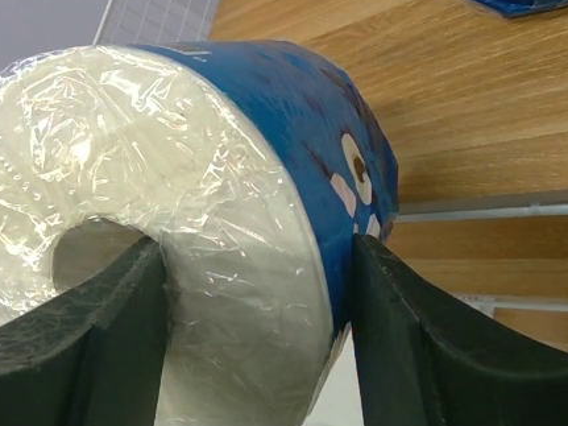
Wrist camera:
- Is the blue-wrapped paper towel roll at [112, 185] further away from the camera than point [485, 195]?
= no
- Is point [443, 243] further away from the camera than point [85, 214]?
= yes
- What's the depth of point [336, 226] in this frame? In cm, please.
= 12.9
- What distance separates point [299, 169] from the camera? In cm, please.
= 12.2
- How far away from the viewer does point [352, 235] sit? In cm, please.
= 13.6
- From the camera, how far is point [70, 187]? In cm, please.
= 13.1
